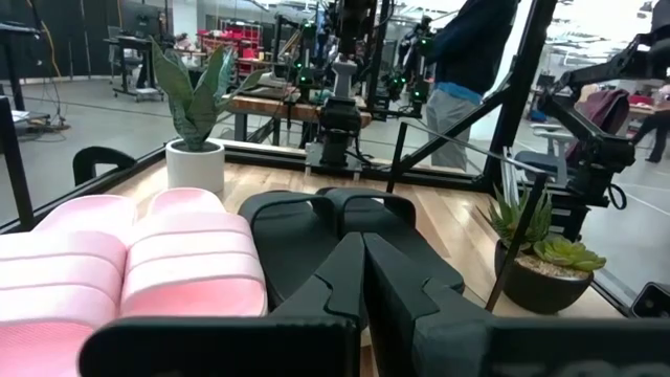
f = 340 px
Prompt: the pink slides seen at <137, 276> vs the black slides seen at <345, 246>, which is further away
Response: The pink slides.

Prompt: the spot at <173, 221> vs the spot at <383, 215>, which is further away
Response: The spot at <383, 215>.

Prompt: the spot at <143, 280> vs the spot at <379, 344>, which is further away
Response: The spot at <143, 280>.

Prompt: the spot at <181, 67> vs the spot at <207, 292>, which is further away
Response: The spot at <181, 67>.

